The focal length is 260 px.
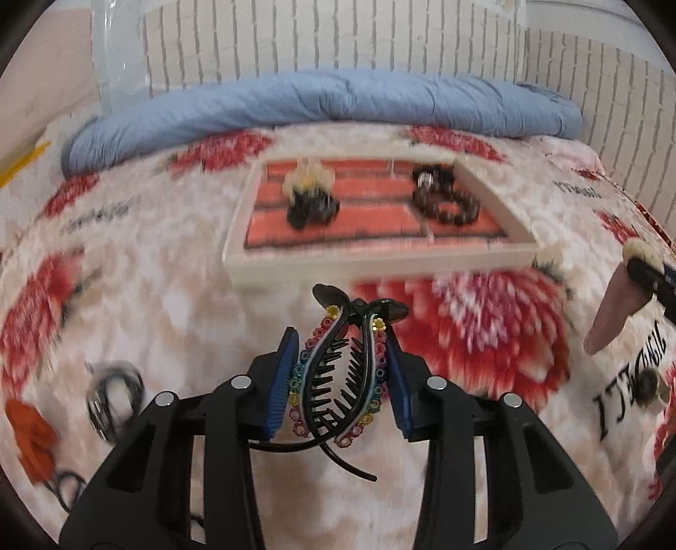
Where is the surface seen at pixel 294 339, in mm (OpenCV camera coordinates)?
(-19, 30, 108)

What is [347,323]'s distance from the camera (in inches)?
4.33

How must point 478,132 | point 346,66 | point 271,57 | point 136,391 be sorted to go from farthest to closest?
point 346,66, point 271,57, point 478,132, point 136,391

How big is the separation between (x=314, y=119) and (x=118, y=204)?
1.709 ft

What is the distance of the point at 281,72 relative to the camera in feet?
2.69

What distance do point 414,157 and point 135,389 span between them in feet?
1.52

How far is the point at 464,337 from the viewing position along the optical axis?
0.617 feet

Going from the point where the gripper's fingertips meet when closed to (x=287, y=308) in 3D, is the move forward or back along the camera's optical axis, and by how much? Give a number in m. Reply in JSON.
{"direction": "forward", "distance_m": 0.076}

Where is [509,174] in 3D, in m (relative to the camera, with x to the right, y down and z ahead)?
(0.352, -0.195, 0.427)

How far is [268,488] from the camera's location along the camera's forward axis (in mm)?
111

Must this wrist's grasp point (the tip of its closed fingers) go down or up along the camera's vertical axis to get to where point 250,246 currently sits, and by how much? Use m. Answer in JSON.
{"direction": "up", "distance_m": 0.059}

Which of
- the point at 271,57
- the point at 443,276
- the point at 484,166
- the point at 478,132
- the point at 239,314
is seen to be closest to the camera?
the point at 239,314

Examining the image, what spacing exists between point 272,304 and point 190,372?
0.287 feet

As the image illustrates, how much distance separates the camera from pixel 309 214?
10.59 inches

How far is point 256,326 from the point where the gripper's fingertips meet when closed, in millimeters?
89

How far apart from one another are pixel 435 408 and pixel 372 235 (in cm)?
22.4

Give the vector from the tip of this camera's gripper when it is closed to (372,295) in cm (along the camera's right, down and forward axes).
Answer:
(2.9, -1.3, 8.7)

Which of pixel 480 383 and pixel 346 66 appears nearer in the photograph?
pixel 480 383

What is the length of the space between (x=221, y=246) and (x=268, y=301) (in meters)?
0.10

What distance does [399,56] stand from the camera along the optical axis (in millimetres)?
818

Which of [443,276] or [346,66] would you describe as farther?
[346,66]

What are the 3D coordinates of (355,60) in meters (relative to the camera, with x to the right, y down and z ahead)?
(0.073, -0.861, 0.822)

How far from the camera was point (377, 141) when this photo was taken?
0.51 meters

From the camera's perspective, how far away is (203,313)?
0.20m

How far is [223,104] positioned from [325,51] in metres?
0.56

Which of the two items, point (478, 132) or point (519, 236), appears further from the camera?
point (478, 132)

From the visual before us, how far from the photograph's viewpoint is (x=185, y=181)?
38.5 cm
